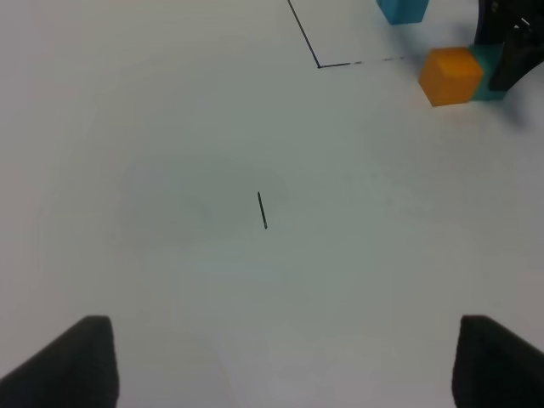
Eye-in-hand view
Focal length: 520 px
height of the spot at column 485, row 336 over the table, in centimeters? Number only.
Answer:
26.1
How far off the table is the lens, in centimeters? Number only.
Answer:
35.9
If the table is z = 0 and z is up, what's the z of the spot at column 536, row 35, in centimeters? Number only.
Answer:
9.8
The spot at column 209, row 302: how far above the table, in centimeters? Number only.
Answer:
0.0
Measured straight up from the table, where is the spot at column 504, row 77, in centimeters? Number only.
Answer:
4.7
